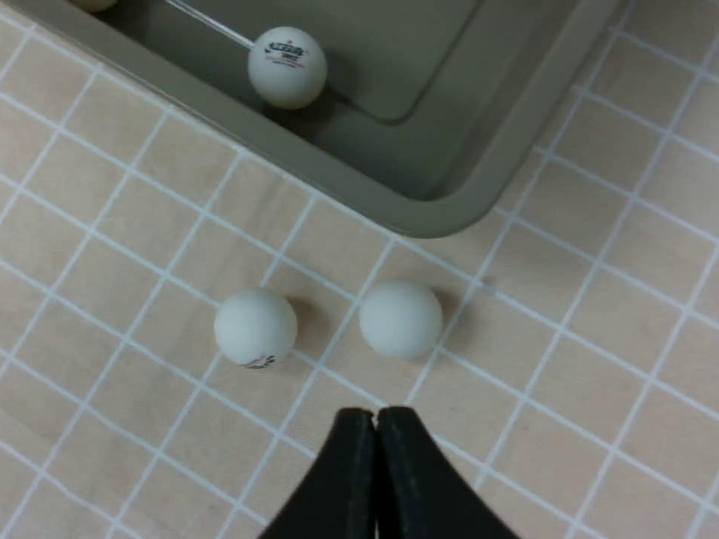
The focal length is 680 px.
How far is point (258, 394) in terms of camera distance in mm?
347

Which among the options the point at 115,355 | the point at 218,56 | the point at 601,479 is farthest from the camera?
the point at 218,56

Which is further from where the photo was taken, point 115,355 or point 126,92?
point 126,92

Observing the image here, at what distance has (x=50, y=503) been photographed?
344 millimetres

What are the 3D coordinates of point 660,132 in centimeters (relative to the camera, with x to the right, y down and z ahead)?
(15.7, -7.1, 35.9)

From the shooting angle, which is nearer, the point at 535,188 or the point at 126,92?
the point at 535,188

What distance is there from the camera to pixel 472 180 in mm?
267

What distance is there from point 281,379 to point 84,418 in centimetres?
10.5

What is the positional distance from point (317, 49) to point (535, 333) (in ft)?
0.59

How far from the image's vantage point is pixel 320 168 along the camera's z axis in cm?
27.4

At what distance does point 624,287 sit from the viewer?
345 millimetres

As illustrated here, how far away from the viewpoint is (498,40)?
373 mm

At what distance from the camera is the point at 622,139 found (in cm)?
36.0

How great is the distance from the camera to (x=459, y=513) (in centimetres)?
8.0

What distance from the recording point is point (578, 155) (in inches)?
14.15

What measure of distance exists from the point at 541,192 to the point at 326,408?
6.22 inches

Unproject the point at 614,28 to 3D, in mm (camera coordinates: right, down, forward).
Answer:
(137, -130, 371)

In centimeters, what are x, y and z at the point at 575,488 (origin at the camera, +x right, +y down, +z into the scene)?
(10.4, 10.6, 32.9)

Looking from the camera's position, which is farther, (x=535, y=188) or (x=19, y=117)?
(x=19, y=117)

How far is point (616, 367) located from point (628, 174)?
0.10 meters

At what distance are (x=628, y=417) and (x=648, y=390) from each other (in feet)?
0.05

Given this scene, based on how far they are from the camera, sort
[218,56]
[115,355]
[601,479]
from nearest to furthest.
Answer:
1. [601,479]
2. [115,355]
3. [218,56]

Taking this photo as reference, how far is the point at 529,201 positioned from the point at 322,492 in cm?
29.3
